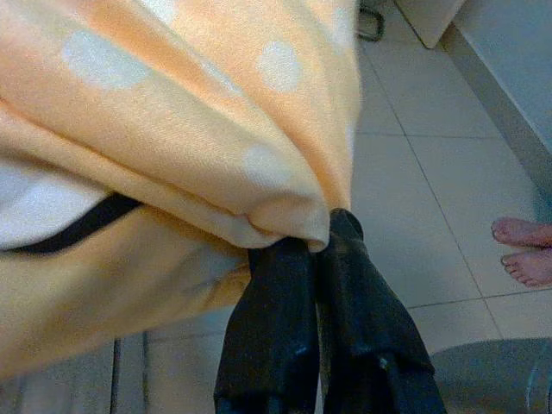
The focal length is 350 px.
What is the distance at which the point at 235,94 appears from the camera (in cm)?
6.6

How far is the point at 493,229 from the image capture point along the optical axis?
91.3 centimetres

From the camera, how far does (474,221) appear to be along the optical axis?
37.55 inches

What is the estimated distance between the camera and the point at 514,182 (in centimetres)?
108.6

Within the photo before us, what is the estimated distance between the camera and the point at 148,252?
0.259 feet

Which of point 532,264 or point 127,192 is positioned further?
point 532,264

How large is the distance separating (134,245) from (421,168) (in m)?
1.01

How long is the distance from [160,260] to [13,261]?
2.8cm

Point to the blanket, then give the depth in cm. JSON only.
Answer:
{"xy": [216, 155], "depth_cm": 6.0}

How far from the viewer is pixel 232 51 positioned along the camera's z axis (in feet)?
0.26

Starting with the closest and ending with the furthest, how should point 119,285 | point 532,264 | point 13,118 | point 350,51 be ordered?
1. point 13,118
2. point 119,285
3. point 350,51
4. point 532,264

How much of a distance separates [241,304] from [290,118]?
0.04m

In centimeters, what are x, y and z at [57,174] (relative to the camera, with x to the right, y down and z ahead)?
(-4.3, -0.7, 6.8)

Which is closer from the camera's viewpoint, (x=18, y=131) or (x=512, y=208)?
(x=18, y=131)

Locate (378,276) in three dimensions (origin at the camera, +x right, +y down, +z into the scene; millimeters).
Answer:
(20, 14, 70)

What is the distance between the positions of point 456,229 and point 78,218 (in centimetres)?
99.2

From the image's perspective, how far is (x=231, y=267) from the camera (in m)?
0.09

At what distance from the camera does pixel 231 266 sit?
0.09m
